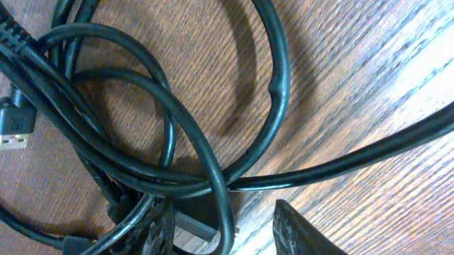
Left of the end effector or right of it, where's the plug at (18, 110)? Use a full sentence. In the photo, the plug at (18, 110) is found to the left of the gripper.
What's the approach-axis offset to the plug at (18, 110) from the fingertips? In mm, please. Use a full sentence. In the pointing direction, the distance still to close between the jaws and the plug at (18, 110) is 42 millimetres.
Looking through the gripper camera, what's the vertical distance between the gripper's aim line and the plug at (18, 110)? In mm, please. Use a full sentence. In the tool frame, the up-or-down offset from the tool line to the plug at (18, 110) is 28 millimetres up.
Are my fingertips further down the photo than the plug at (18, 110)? Yes.
